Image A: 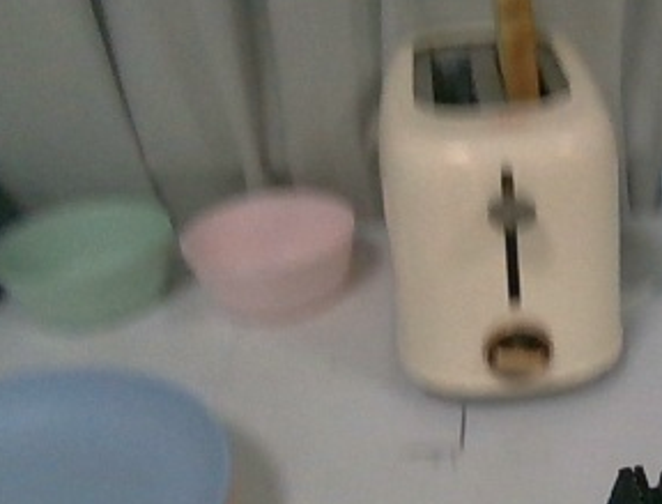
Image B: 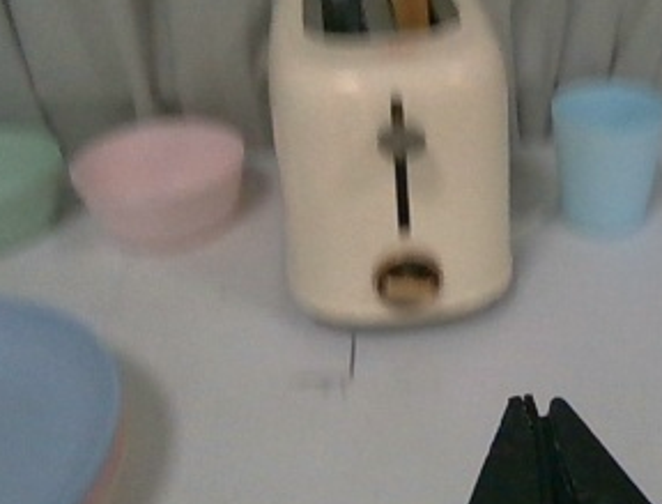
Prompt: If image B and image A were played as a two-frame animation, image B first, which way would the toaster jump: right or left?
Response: Right.

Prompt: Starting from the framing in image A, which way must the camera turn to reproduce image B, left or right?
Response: Right.

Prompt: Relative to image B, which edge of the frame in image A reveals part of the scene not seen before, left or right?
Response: Left.

